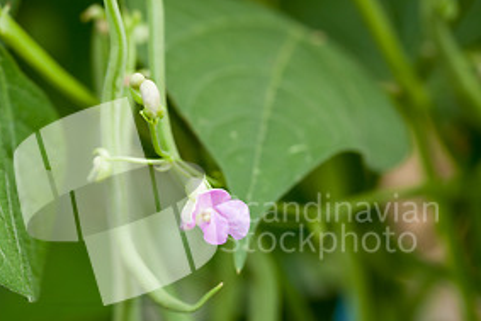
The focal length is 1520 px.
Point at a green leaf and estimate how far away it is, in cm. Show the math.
Pixel: (271, 95)
Opposite edges: (167, 28), (386, 168)
Apparent size = sqrt((386 - 167)^2 + (168 - 28)^2) = 260 px
True size ≈ 8.0 cm
Depth = focal length * true size / apparent size = 1520 * 8.0 / 260 = 46.8 cm
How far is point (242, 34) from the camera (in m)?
0.498
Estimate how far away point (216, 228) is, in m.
0.357
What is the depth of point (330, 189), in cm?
59.2
